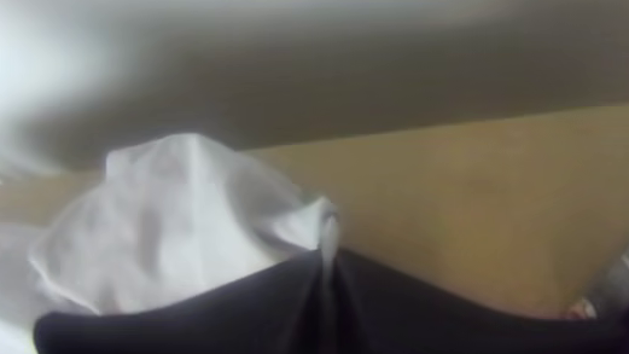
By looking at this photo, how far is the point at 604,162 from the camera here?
193 millimetres

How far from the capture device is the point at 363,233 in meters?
0.229

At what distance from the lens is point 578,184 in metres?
0.195

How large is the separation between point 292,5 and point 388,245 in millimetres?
274

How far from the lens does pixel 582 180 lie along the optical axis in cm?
19.5

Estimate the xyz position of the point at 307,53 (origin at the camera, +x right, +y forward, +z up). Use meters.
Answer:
(-0.009, 0.459, 0.140)

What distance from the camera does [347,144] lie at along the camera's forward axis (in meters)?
0.254

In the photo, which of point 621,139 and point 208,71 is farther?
point 208,71

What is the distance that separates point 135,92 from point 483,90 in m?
0.478

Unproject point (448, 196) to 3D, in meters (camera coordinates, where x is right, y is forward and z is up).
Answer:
(0.073, 0.220, -0.011)

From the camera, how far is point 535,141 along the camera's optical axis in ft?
0.699

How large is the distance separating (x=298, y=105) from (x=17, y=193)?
378 millimetres

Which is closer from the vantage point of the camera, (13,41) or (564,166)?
(564,166)

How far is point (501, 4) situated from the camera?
365 millimetres

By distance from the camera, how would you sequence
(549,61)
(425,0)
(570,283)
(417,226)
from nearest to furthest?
(570,283) → (417,226) → (425,0) → (549,61)

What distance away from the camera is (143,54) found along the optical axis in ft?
1.536

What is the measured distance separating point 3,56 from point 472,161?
2.055 feet

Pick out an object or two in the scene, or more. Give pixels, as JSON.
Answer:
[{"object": "t-shirt", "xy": [174, 219]}]
